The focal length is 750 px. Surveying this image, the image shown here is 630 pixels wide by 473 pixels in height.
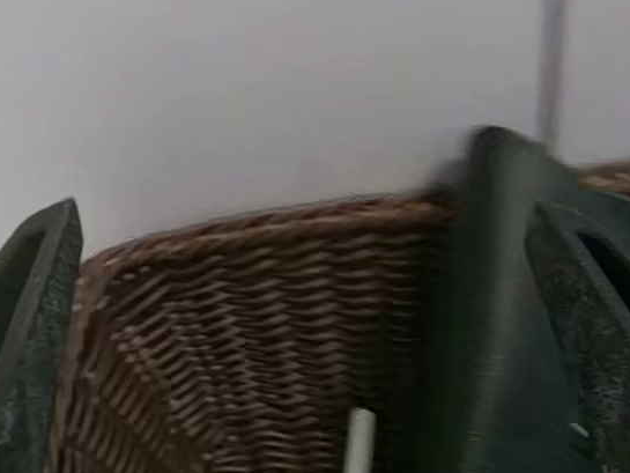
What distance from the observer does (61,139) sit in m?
0.259

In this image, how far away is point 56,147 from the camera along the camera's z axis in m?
0.261

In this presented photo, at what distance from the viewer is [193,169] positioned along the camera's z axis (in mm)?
270

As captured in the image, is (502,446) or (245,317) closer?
(502,446)

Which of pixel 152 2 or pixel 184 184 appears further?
pixel 184 184

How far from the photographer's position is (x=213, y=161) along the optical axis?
0.879 feet

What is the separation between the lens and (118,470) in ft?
0.811

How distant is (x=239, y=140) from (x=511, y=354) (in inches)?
4.52

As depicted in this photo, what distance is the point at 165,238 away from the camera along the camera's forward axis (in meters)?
0.280

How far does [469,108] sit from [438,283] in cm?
6.0

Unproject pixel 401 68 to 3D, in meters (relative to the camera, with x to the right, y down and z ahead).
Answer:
(0.028, -0.055, 0.248)

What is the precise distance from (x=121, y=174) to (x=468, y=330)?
0.438 ft

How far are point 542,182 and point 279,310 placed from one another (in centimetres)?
10.8

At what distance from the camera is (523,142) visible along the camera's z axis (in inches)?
9.99

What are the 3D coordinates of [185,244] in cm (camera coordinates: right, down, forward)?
(-4.9, 0.3, 27.6)

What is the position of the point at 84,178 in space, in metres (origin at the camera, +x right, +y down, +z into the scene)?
(-0.086, -0.022, 0.271)

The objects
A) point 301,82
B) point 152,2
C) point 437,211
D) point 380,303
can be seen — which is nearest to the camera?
point 152,2

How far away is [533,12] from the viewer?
23.8 centimetres

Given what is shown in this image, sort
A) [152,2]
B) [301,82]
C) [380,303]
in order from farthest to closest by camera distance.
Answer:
1. [380,303]
2. [301,82]
3. [152,2]

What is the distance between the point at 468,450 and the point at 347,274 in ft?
0.270

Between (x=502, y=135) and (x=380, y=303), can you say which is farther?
(x=380, y=303)

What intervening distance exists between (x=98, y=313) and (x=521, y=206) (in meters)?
0.149

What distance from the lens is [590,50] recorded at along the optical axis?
0.248 metres
